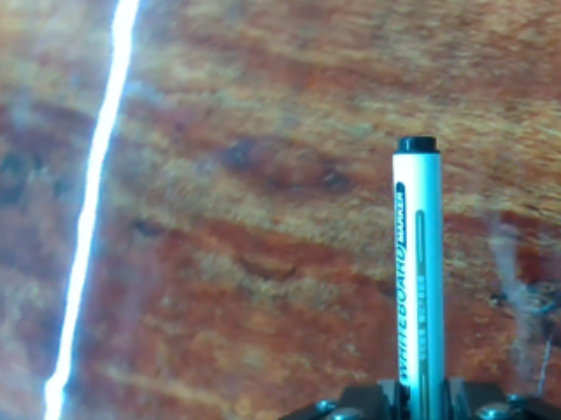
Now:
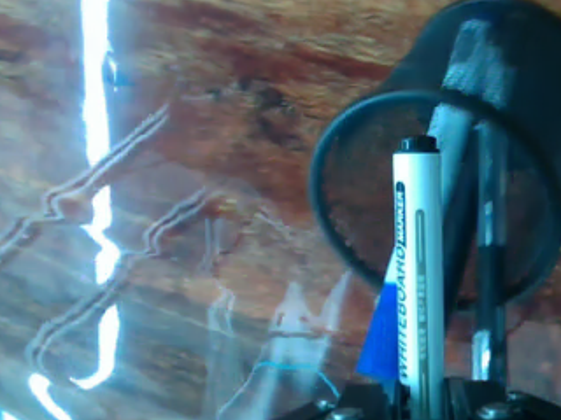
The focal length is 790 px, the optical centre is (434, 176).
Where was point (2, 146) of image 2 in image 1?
[236, 372]
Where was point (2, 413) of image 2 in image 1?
out of view
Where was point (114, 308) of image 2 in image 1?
out of view
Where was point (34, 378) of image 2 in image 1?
out of view
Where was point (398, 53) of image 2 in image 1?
out of view
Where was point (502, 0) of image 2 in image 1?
out of view
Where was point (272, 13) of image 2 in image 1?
out of view
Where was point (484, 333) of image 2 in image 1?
out of view
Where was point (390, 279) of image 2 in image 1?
out of view
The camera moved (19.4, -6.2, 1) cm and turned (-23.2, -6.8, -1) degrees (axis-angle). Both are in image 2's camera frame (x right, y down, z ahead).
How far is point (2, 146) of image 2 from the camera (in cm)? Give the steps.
Match in image 1: (236, 372)
Lens distortion: small
Without the rotation = (236, 372) rotated by (23.2, 6.8, 1) degrees = (336, 43)
Disparity in x = 336 − 2 = 334 px
Pixels from centre = 336 − 434 = -98 px
Depth = (focal length × move right − pixels from centre × move ahead) ÷ disparity = (790 × 19.4 − (-98) × 1) ÷ 334 = (15326 − (-98)) ÷ 334 = 15424 ÷ 334 = 46.2 cm
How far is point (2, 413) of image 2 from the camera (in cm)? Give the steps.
Match in image 1: out of view, so can't triangulate
Depth ≈ 64.0 cm
